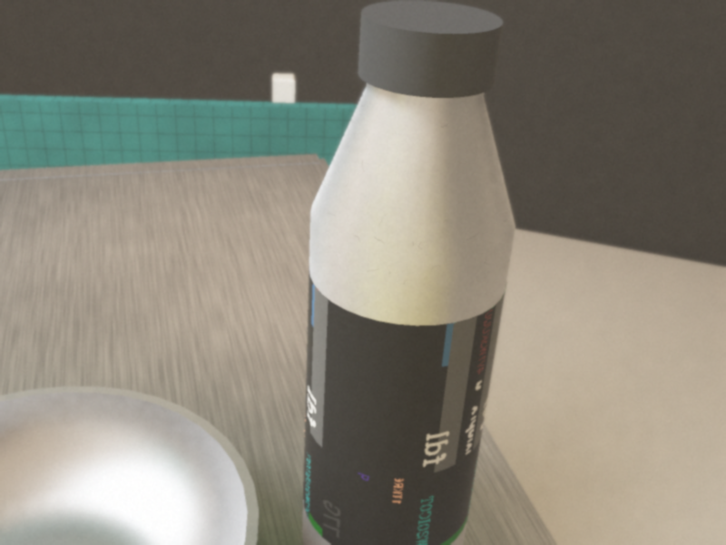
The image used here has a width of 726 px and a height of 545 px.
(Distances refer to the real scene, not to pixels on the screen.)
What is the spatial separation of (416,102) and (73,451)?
158mm

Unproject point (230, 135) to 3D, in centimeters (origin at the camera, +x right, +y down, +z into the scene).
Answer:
(-17.0, -17.6, 105.9)

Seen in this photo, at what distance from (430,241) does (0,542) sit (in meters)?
0.16

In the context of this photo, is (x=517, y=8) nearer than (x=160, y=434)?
No

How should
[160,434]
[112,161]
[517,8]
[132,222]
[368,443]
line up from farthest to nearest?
[517,8], [112,161], [132,222], [160,434], [368,443]

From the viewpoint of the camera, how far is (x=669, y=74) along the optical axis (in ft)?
9.93

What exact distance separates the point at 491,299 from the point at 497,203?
0.02m

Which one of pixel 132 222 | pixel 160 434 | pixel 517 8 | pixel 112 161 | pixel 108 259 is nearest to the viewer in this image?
pixel 160 434

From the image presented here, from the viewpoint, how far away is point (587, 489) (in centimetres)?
217.4

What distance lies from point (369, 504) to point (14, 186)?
322 millimetres

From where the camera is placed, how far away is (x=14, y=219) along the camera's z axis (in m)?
0.41

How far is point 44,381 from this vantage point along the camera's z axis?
1.000 feet

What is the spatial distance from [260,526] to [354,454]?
2.42 inches

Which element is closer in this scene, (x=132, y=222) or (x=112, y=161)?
(x=132, y=222)

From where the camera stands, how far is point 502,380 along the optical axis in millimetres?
2567

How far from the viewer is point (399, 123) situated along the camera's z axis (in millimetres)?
173

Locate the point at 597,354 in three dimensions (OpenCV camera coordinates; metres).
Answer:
(0.773, 0.271, 2.717)

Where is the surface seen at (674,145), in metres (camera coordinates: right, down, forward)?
(1.187, -0.482, 3.140)

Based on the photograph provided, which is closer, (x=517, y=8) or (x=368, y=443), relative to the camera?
(x=368, y=443)

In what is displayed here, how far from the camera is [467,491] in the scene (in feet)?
0.74

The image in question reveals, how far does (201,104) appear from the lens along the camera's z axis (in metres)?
1.04

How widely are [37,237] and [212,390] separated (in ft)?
0.50

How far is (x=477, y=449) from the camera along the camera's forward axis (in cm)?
22.2
